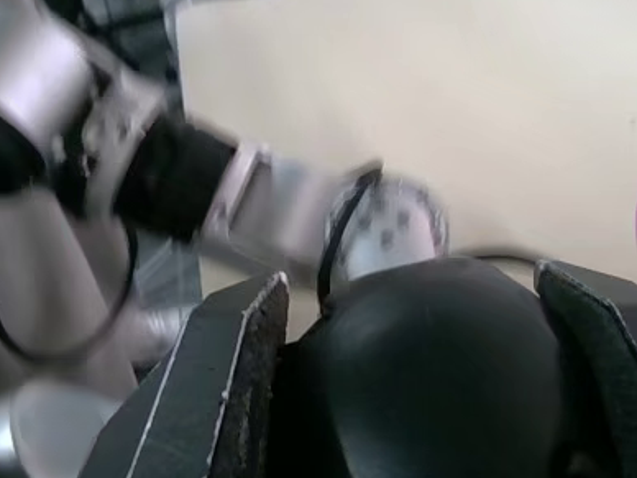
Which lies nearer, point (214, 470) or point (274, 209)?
point (214, 470)

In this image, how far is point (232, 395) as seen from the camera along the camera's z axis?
67mm

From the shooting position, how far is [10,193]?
0.932ft

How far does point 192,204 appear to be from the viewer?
29.5 cm

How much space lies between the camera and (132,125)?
0.288 meters

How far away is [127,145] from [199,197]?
0.039 metres

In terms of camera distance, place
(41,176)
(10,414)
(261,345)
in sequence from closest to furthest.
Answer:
(261,345)
(41,176)
(10,414)

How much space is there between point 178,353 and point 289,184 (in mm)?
241

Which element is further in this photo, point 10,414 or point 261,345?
point 10,414

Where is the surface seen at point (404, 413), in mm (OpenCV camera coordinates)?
(10, 20, 72)

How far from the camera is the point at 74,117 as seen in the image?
0.938ft

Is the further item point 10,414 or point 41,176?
point 10,414

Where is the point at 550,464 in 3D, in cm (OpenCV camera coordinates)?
(2.5, 2.4, 6.8)

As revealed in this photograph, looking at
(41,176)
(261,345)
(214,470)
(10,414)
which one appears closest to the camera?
(214,470)

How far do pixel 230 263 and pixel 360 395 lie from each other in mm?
249

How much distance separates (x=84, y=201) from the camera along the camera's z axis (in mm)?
293

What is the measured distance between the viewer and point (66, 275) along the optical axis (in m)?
0.888

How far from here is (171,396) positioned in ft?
0.215

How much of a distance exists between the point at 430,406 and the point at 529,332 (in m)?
0.016

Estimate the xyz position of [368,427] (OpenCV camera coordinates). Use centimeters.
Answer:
(0.6, 2.1, 7.2)

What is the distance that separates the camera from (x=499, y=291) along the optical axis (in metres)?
0.082

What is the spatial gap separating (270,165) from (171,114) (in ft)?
0.168
